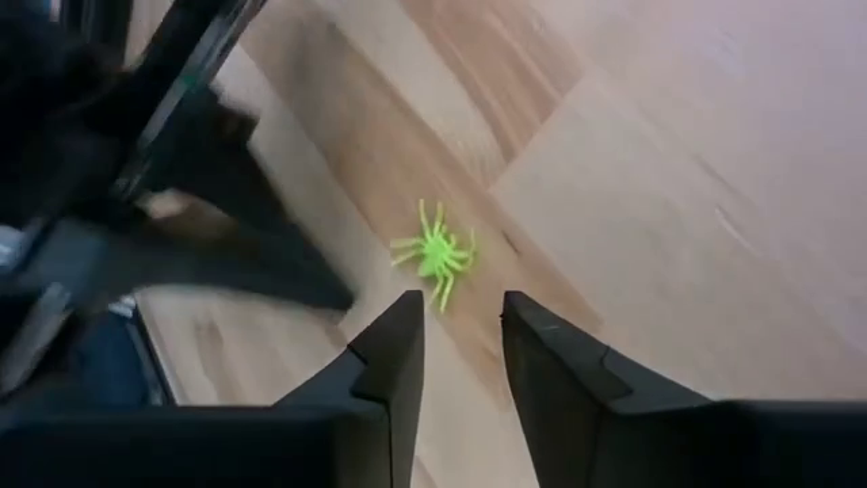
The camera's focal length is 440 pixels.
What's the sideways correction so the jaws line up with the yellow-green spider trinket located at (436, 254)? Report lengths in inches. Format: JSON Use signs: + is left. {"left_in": 0.3}
